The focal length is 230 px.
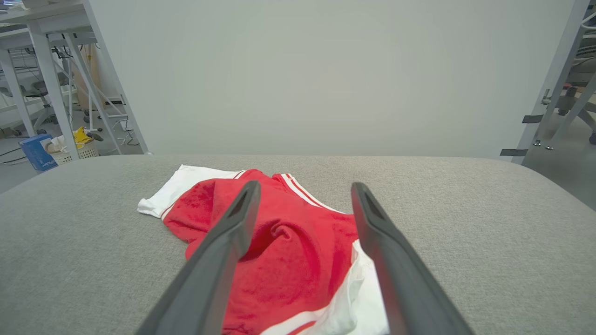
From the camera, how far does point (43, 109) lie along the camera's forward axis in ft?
6.941

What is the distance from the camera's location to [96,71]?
2.395 metres

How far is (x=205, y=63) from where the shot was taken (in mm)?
635

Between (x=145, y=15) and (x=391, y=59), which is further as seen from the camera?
(x=145, y=15)

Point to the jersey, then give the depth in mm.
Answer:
(288, 251), 173 mm

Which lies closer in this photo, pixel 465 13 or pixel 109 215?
pixel 109 215

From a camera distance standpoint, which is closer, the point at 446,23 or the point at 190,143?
the point at 446,23

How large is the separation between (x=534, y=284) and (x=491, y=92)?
50.8 cm

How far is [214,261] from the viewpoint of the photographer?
67 mm

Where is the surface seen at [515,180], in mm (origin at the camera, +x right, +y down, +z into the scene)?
(355, 22, 359)

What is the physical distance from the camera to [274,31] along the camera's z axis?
0.561 metres

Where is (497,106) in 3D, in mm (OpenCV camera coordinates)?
(498, -150, 549)

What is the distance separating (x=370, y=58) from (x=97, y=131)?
2.375m

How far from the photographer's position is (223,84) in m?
0.657

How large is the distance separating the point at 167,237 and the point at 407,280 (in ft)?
0.959

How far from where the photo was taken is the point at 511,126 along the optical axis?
56.6 centimetres

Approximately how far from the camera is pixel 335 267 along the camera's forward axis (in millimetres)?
199

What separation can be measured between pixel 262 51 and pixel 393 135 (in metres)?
0.419
